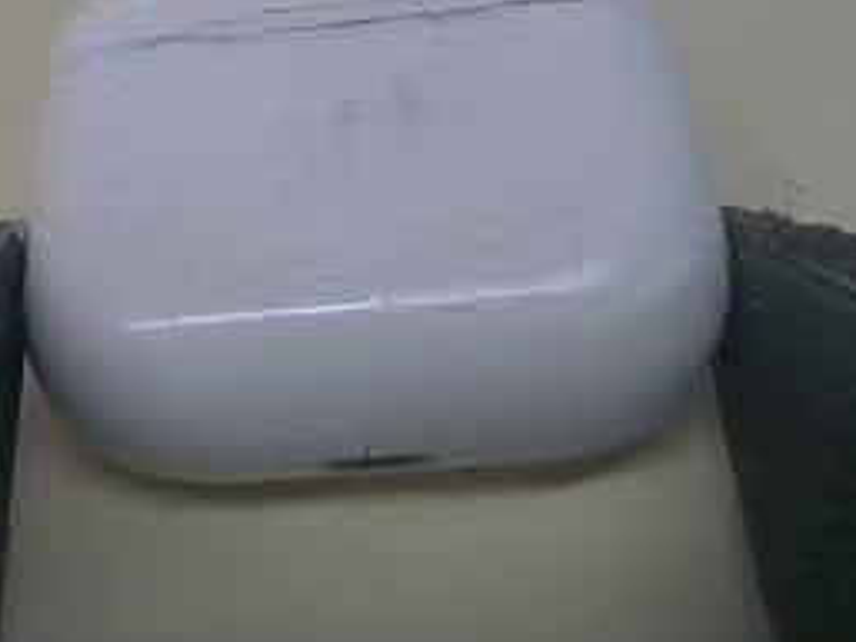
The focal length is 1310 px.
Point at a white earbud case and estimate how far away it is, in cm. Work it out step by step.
Position in the image: (364, 204)
Edges: (33, 222), (705, 188)
Size in pixels = √((705 - 33)² + (222 - 188)²) = 673 px
True size ≈ 4.7 cm
Distance = focal length · true size / size in pixels = 1310 · 4.7 / 673 = 9.1 cm
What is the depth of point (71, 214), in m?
0.093
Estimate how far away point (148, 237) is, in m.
0.091
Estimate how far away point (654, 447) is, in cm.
10.1
